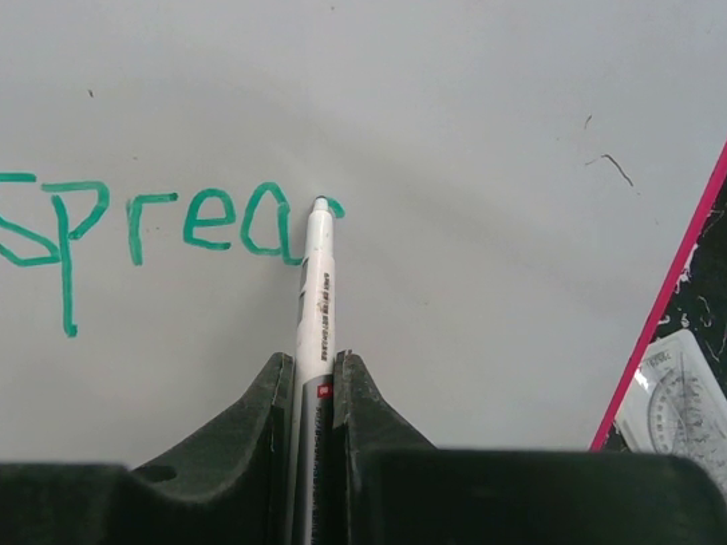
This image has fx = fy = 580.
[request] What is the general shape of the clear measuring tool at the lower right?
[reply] Flat and rectangular, with curved markings
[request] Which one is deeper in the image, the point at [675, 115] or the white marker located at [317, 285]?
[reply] point at [675, 115]
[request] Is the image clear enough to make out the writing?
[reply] Yes, the image is a little soft and the lighting is dull, but the strokes are easy to see.
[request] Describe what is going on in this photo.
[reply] A gripper with dark fingers is holding a white and dark marker against a white surface. Green handwritten letters run across the left side of the surface, with the marker's tip at the most recent one. A clear protractor lies on a dark surface at the lower right, beyond a pink edge.
